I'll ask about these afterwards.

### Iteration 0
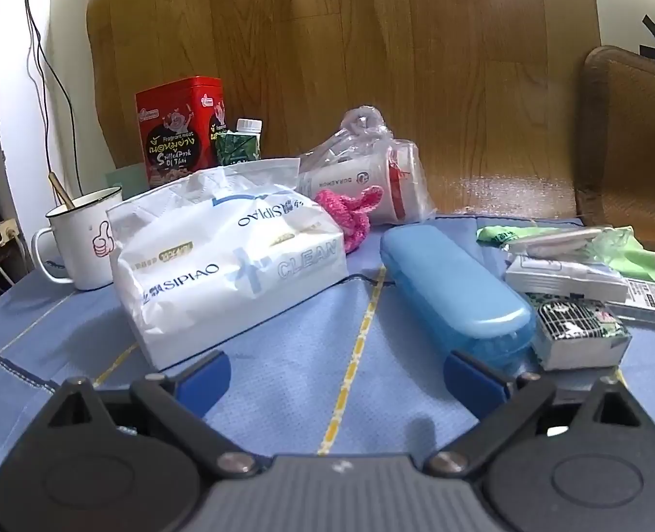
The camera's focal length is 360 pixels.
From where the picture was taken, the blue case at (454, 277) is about 20.0 centimeters away.

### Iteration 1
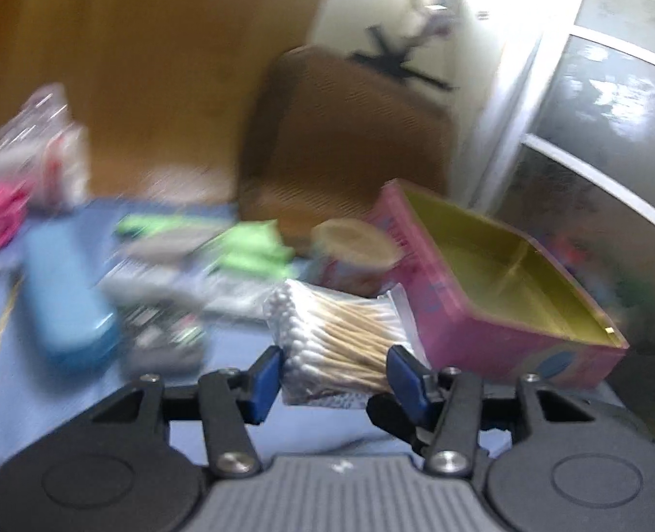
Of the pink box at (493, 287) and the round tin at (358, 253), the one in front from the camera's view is the round tin.

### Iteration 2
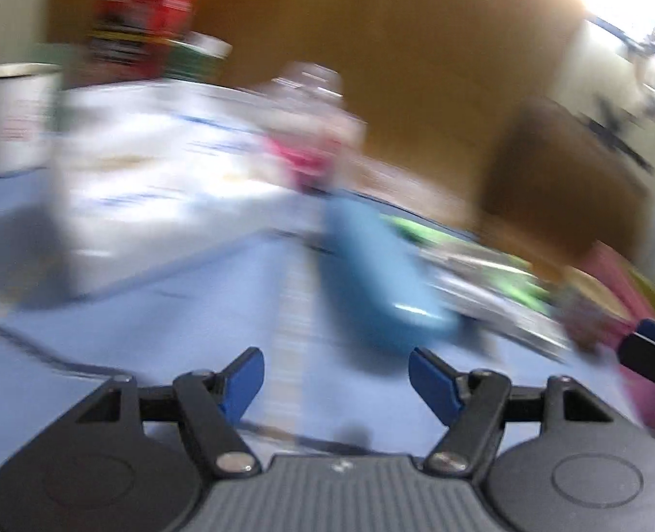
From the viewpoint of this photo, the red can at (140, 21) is 25.4 centimeters away.
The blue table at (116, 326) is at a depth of 15.1 centimeters.

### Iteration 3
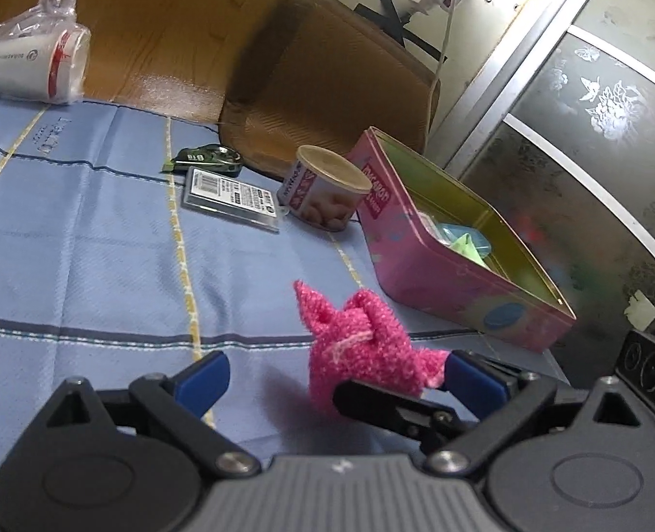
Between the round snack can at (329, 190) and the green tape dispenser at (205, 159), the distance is 12.4 centimeters.
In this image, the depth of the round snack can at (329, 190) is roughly 33.5 centimeters.
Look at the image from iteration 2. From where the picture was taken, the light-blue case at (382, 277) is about 21.5 centimeters away.
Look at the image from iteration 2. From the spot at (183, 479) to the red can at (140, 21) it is 37.5 centimeters.
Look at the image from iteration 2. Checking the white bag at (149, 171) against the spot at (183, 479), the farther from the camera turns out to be the white bag at (149, 171).
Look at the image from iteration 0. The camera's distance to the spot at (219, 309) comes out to 20.7 centimeters.
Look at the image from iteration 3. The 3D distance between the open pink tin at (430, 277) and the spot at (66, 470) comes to 30.4 centimeters.
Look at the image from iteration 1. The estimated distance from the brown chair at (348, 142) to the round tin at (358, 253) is 24.7 centimeters.
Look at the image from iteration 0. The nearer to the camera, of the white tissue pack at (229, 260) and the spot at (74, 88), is the white tissue pack at (229, 260).
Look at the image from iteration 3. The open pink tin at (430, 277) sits 31.3 centimeters from the camera.
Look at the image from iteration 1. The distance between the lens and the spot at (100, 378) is 18.8 centimeters.
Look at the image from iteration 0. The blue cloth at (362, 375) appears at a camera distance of 18.3 centimeters.
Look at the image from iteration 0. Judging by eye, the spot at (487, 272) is 20.1 centimeters from the camera.
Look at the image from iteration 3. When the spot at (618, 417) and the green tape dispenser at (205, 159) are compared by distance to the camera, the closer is the spot at (618, 417).
